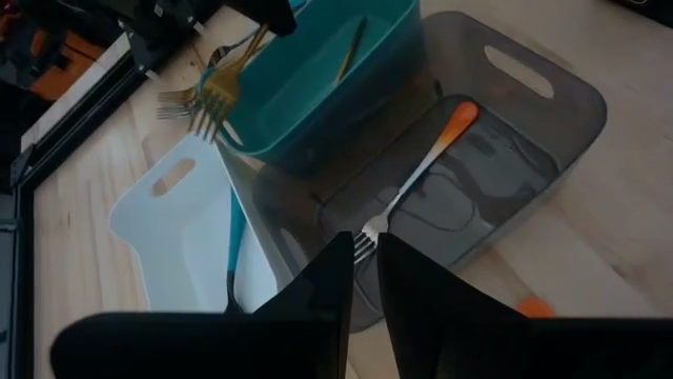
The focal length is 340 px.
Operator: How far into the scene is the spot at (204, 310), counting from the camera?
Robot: About 327 mm.
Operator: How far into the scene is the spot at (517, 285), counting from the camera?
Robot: About 225 mm.
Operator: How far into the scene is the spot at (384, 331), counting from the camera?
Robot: About 252 mm.
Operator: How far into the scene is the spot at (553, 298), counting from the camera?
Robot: About 214 mm.
